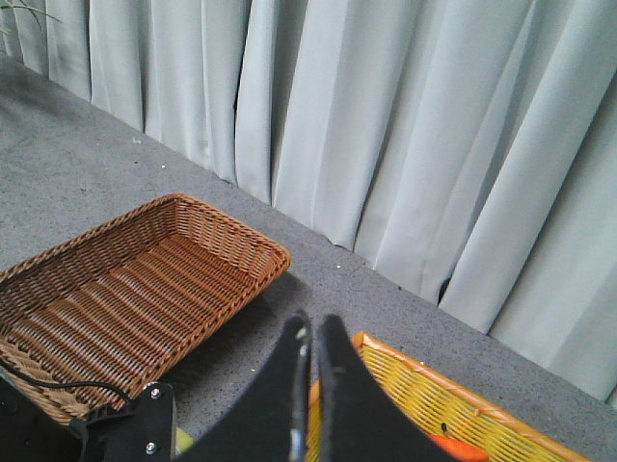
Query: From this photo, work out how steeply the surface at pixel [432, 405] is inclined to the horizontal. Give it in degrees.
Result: about 63 deg
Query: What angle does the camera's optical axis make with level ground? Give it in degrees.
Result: about 37 deg
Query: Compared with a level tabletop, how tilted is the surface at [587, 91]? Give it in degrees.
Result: about 87 deg
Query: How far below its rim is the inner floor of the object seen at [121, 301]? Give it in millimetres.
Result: about 55 millimetres
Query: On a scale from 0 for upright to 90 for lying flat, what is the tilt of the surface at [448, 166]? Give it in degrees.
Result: about 3 deg
